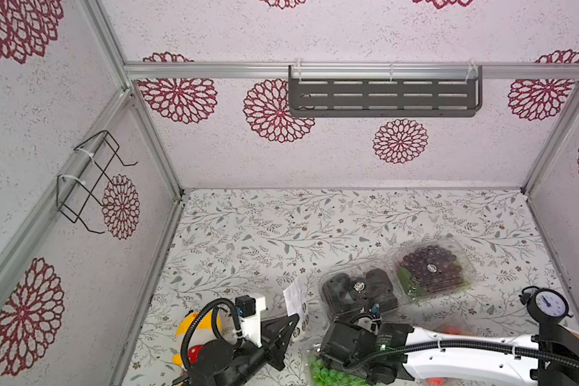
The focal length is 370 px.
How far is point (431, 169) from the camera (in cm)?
123.2
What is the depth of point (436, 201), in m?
1.217
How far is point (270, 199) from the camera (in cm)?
121.7
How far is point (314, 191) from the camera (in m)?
1.243
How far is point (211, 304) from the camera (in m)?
0.567
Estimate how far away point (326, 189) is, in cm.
124.1
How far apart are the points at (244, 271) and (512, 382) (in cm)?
75.0
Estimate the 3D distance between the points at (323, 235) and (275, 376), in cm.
42.8
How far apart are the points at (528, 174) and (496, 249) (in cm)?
32.7
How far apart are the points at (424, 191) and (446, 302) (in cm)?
41.2
